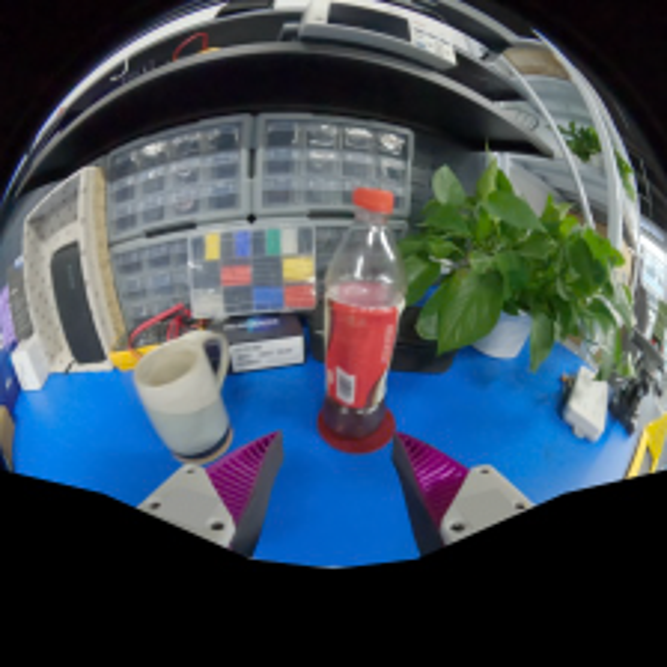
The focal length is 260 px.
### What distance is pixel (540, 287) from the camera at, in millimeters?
261 millimeters

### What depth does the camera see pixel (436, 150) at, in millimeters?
511 millimeters

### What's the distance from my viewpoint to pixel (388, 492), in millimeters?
202 millimeters

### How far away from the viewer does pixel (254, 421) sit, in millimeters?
275 millimeters

